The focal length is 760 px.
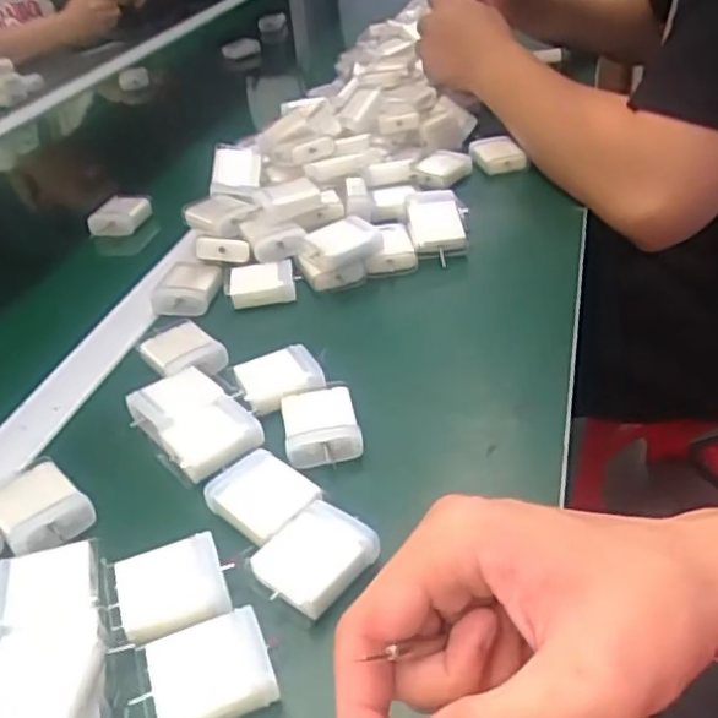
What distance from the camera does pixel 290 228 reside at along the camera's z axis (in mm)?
603

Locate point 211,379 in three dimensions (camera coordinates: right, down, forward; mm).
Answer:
(-91, 12, 472)

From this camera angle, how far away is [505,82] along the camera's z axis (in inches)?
29.18

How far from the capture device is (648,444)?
1374mm

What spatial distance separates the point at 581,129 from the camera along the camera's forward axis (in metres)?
0.651

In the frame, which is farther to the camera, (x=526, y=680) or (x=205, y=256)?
(x=205, y=256)

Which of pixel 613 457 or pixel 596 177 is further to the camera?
pixel 613 457

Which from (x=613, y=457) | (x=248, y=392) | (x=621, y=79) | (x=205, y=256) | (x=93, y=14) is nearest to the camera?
(x=248, y=392)

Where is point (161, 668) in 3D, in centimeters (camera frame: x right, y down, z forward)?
(-8.0, 12.6, 31.1)

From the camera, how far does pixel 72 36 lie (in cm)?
153.7

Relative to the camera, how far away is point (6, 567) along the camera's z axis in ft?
1.183

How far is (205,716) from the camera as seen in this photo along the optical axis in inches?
11.55

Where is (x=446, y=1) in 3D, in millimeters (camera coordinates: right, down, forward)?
(94, -383, 821)

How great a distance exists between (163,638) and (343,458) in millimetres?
139

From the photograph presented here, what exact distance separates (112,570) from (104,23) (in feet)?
4.822

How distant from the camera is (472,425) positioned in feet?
1.454

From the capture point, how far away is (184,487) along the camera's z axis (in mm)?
416

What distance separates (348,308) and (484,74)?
343 millimetres

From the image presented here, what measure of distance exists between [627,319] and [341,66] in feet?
1.865

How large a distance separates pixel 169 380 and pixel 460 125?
1.547ft

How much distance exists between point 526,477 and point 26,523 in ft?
0.847

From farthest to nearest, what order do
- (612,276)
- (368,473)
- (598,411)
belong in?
(598,411)
(612,276)
(368,473)

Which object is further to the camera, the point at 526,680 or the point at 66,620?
the point at 66,620
